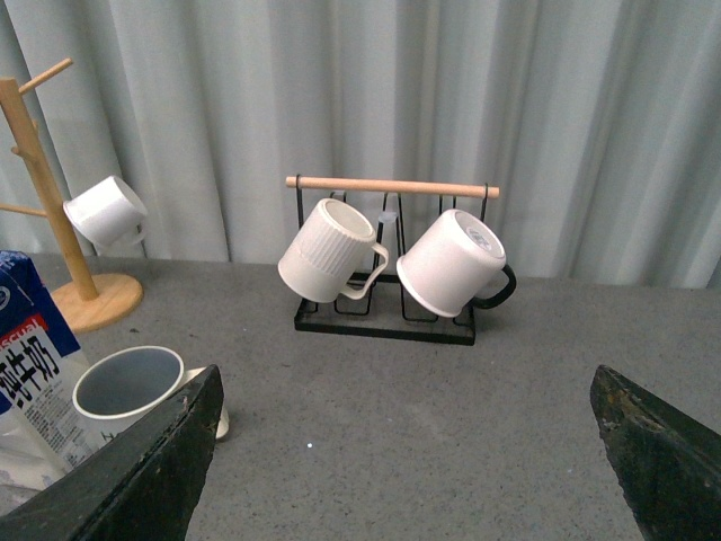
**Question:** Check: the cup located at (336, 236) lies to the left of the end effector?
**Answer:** Yes

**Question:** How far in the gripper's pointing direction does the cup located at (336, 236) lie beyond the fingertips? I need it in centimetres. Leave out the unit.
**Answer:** 35.9

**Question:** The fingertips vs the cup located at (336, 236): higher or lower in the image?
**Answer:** Lower

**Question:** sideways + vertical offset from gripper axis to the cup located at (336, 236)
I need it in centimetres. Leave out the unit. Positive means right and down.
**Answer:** (-3.6, 13.3)

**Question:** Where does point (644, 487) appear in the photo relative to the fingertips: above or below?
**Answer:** Below

